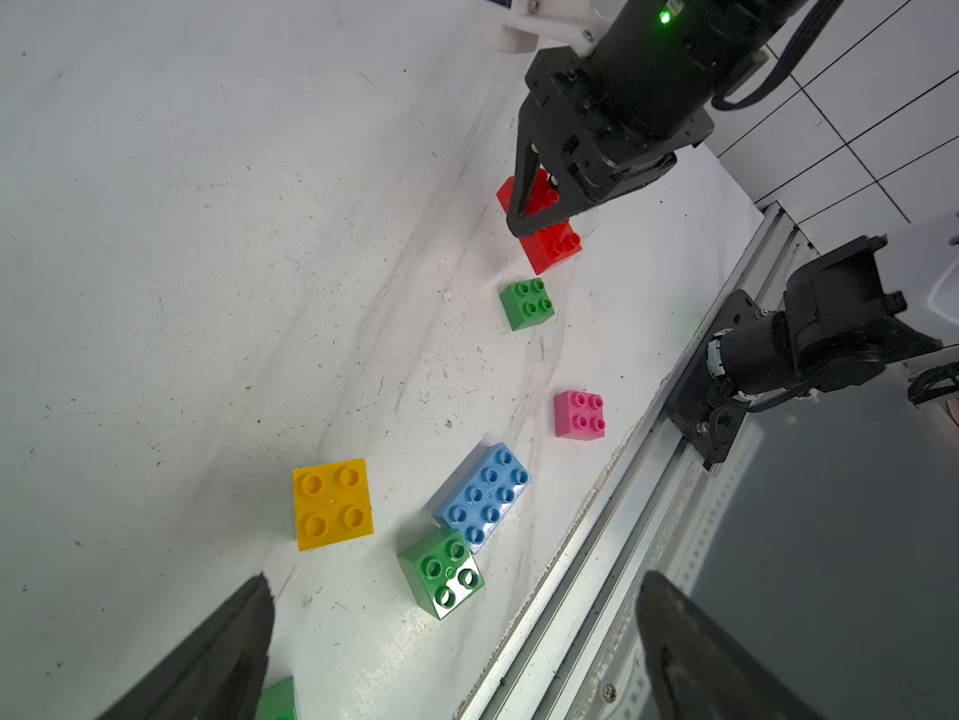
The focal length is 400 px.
With respect to the yellow cube seen at (332, 496), the small green studded cube seen at (524, 298) is positioned to the right in the frame.
Vertical direction in the photo, the yellow cube seen at (332, 496) to the small green studded cube seen at (524, 298): up.
the yellow cube seen at (332, 496) is the destination; in depth from the camera, the small green studded cube seen at (524, 298) goes closer
